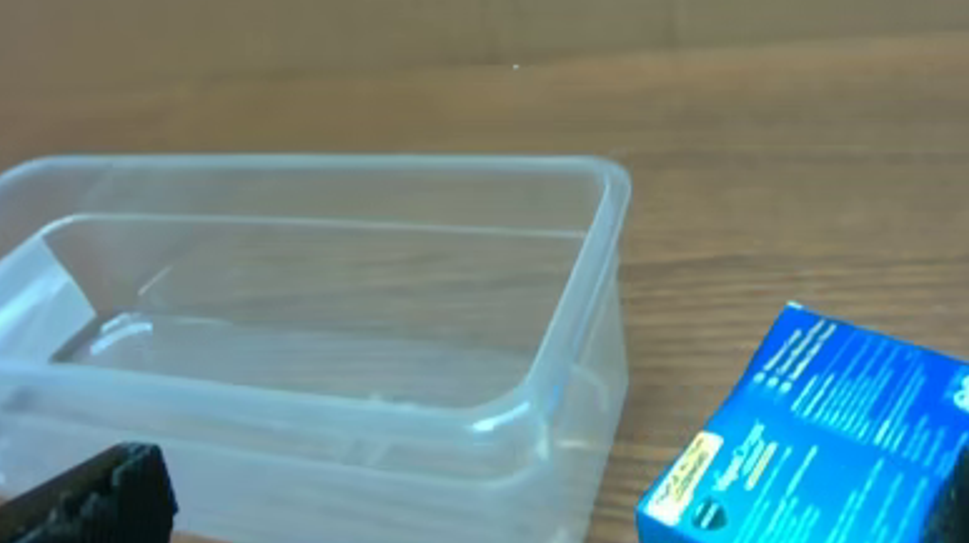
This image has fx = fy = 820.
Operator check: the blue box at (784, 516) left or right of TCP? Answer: right
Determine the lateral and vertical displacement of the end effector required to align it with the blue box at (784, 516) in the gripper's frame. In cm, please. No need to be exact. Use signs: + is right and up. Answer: 7, -12
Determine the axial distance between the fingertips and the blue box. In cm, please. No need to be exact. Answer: 11
